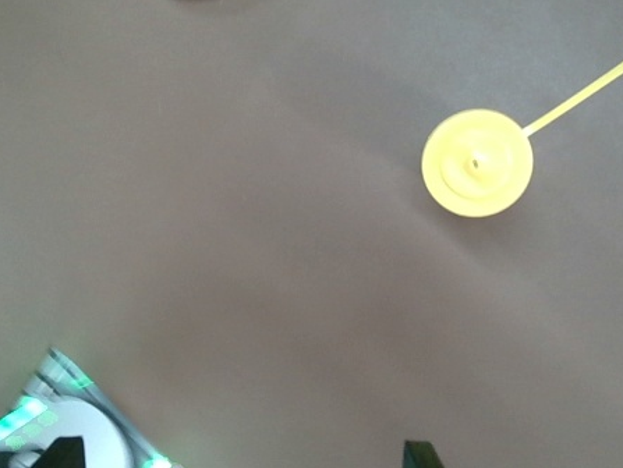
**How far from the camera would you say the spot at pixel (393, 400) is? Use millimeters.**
519 mm

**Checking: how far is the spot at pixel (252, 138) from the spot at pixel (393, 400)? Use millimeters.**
289 mm

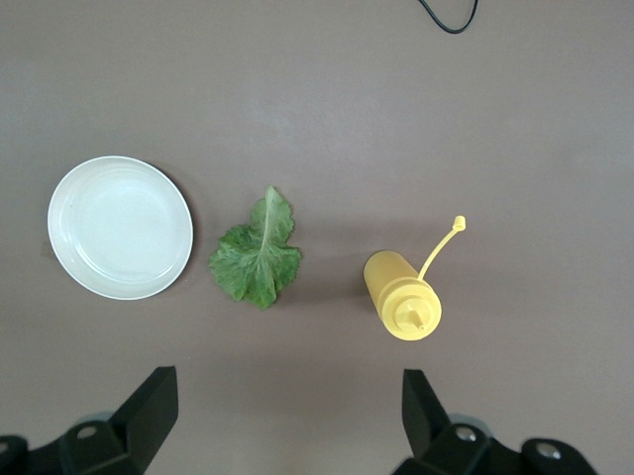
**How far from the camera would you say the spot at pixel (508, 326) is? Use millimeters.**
566 mm

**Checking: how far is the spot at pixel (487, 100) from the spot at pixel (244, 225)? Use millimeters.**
372 mm

